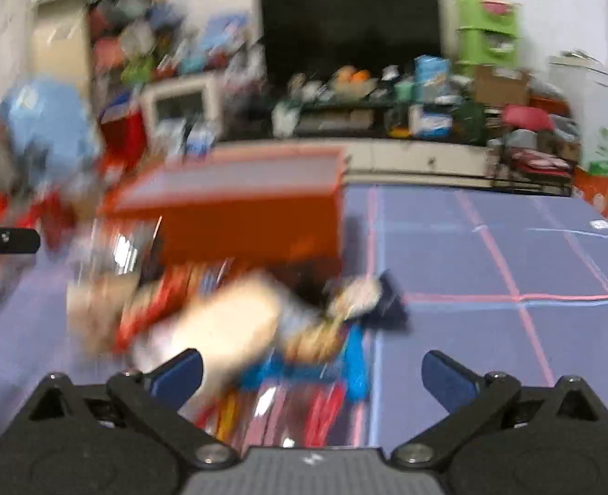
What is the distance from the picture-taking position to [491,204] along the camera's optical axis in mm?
525

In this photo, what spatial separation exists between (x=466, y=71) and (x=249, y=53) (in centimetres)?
132.8

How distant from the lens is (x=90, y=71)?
1901 millimetres

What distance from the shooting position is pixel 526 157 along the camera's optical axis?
1182 millimetres

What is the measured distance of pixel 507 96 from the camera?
4.584ft

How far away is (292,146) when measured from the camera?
1641mm

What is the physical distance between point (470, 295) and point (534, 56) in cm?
217.8

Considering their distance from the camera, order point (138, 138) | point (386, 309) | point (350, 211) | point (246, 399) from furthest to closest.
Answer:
1. point (138, 138)
2. point (350, 211)
3. point (386, 309)
4. point (246, 399)

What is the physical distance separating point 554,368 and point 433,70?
1.609 meters

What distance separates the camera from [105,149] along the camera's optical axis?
1800 millimetres

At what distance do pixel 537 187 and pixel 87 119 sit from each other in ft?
7.512

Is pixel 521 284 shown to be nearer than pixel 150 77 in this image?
Yes

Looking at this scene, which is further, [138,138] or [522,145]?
[138,138]

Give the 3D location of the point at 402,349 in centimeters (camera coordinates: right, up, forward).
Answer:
(8.3, -8.6, 27.6)

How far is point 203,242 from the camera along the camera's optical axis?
0.361 meters

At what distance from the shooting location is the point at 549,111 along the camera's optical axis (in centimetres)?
134.6

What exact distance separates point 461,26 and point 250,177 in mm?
1893

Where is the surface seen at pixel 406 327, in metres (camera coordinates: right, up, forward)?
(0.093, -0.072, 0.297)

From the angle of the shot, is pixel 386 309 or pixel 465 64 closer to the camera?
pixel 386 309

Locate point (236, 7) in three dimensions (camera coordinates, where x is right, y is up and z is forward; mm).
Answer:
(-468, 1624, 1877)

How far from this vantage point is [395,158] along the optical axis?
5.134 feet

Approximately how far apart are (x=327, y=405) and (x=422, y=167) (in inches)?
60.76

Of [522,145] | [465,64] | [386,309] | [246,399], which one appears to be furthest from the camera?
[465,64]
